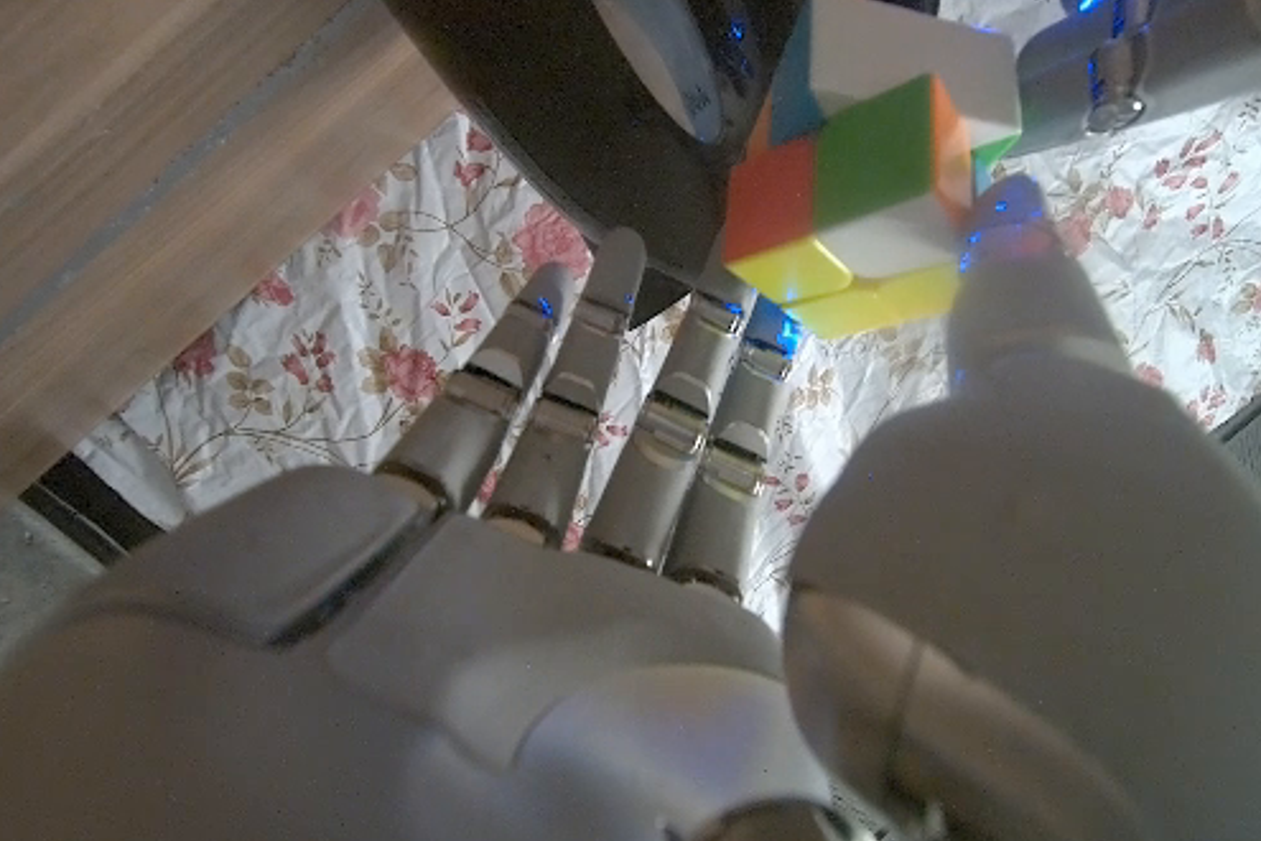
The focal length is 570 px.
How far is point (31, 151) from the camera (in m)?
0.214
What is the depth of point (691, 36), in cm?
19.1
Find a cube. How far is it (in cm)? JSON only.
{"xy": [895, 156], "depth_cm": 11.4}
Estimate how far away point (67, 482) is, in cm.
57.5
